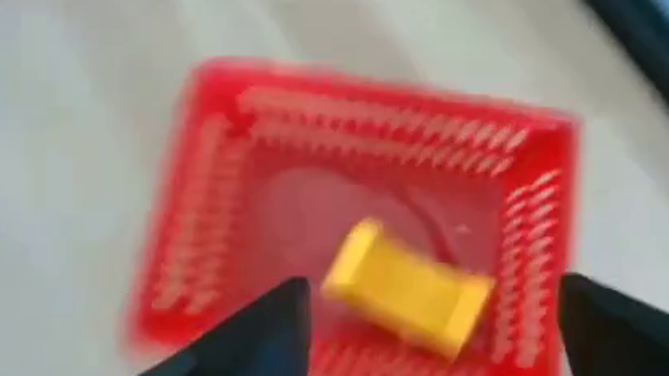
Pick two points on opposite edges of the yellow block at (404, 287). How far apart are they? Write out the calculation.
True span ~ 6.2 cm
Edge pixels: (338, 254), (475, 323)
Span in the image = sqrt((475 - 338)**2 + (323 - 254)**2) = 153 px
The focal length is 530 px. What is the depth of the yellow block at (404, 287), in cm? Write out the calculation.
Distance = focal length * true span / span in the image = 530 * 6.2 / 153 = 21.5 cm
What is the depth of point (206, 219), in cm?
20.8
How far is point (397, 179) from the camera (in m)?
0.25
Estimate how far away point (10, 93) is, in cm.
25.6
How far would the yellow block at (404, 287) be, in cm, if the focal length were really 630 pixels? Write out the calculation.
Distance = focal length * true span / span in the image = 630 * 6.2 / 153 = 25.5 cm
